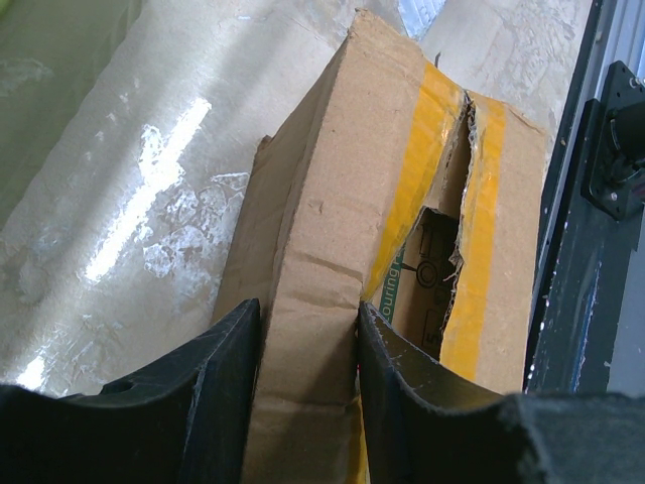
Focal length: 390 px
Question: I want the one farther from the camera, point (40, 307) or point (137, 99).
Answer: point (137, 99)

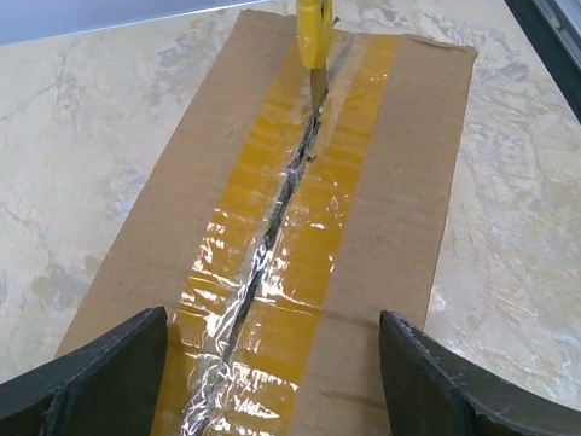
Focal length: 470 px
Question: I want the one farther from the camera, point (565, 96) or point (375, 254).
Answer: point (565, 96)

